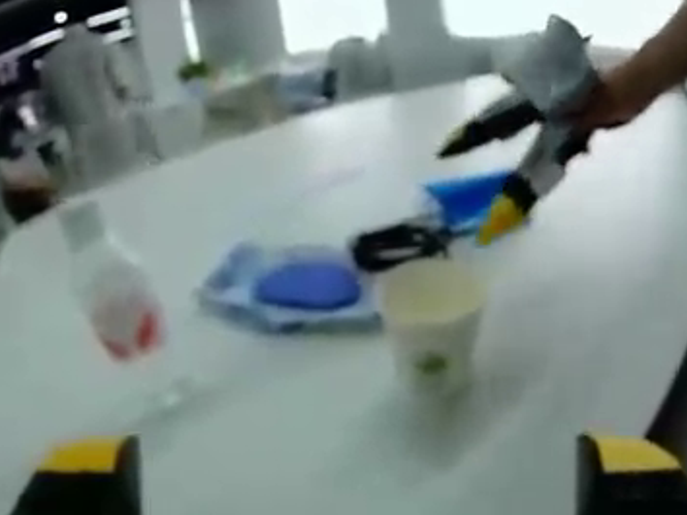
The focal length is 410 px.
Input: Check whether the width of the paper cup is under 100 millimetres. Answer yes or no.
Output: Yes.
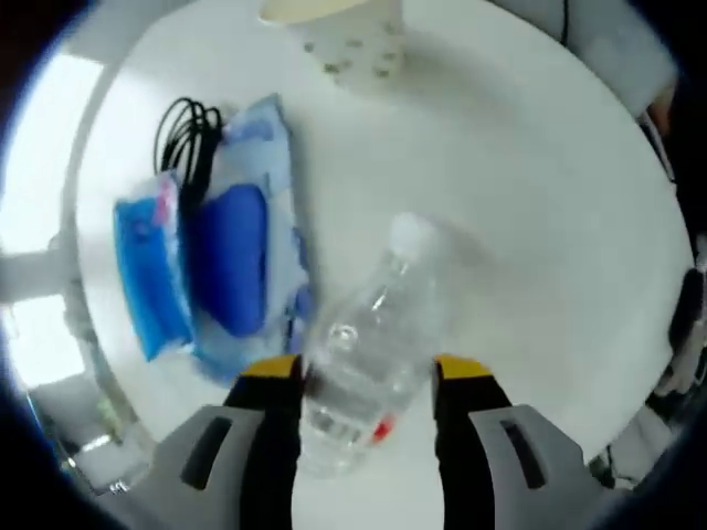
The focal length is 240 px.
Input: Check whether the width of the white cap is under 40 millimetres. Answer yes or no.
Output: Yes.
